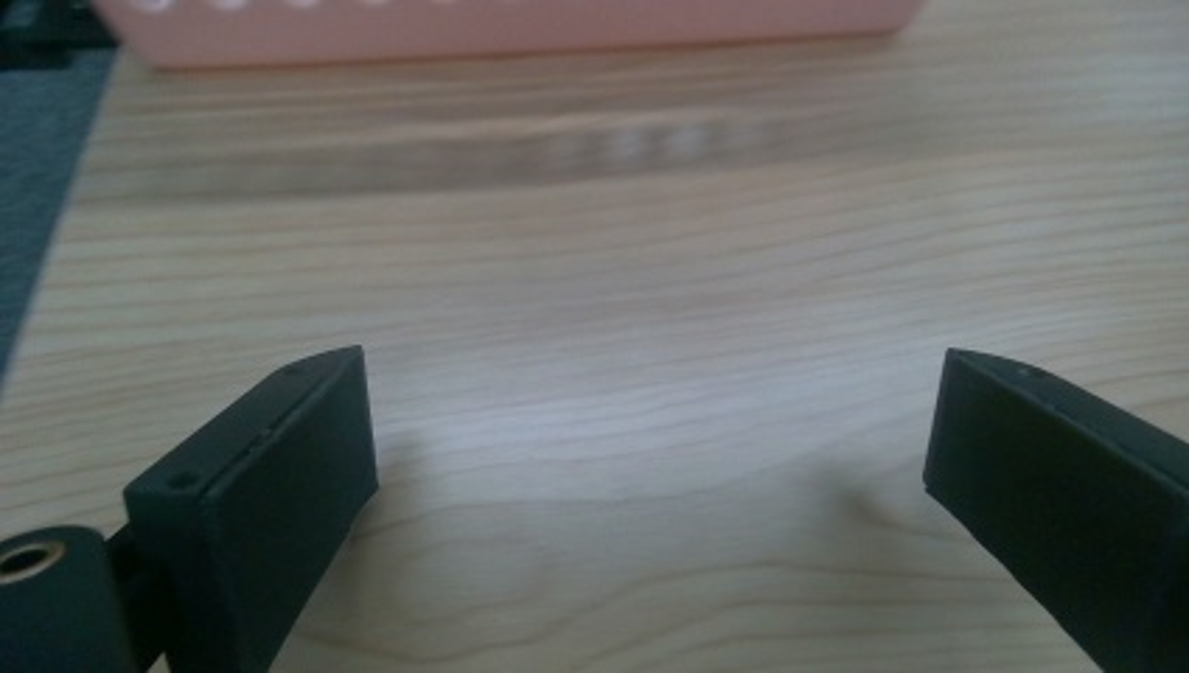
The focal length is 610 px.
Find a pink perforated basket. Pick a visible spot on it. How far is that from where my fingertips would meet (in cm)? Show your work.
Where the fingertips would meet: at (646, 377), depth ~ 11.4 cm
Pink perforated basket: at (186, 35), depth ~ 13.5 cm
Forward = object depth - fingertip depth = 13.5 - 11.4 = 2.1 cm
Right of the fingertips ~ -10.1 cm
Down from the fingertips ~ -7.5 cm
Distance = sqrt(forward**2 + right**2 + down**2) = sqrt(2.1**2 + (-10.1)**2 + (-7.5)**2) = 12.8 cm
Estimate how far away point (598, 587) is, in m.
0.10
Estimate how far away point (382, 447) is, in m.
0.11
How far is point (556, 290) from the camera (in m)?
0.12
